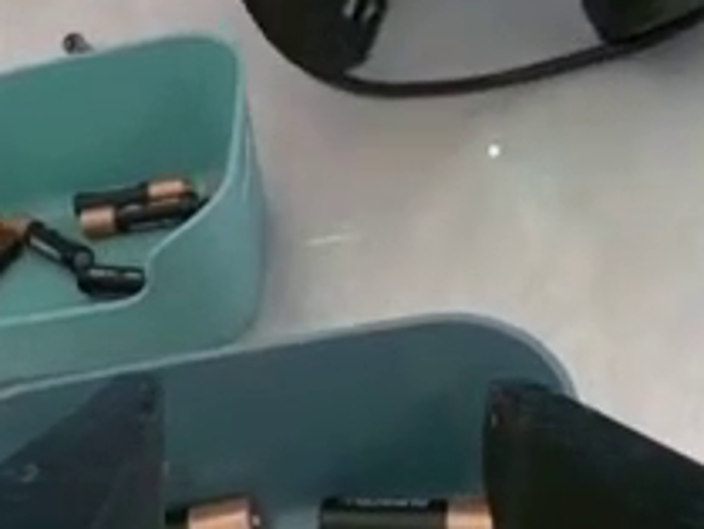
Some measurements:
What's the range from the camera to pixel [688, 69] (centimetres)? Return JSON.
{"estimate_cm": 39.4}
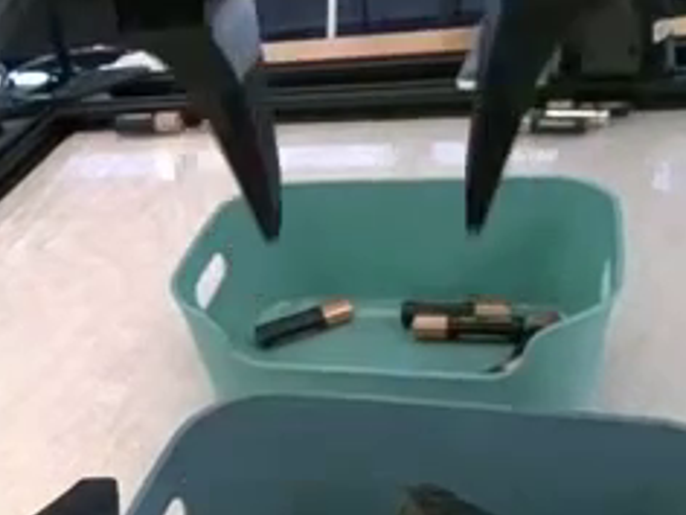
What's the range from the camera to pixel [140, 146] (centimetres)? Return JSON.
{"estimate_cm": 64.4}
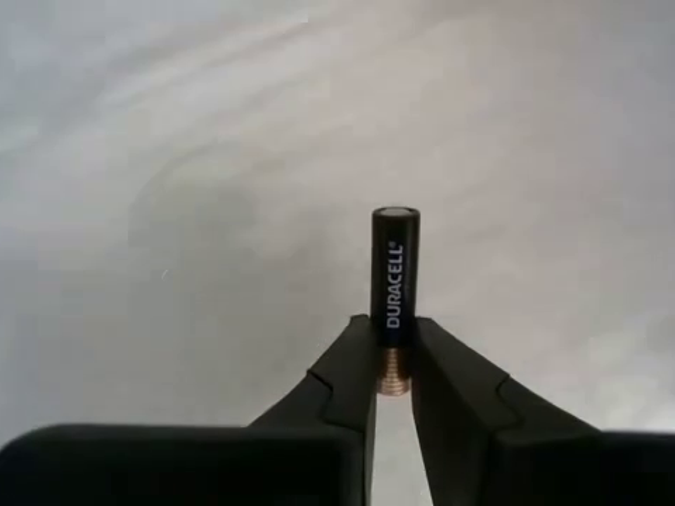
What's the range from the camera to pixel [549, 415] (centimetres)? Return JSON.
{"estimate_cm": 6.0}
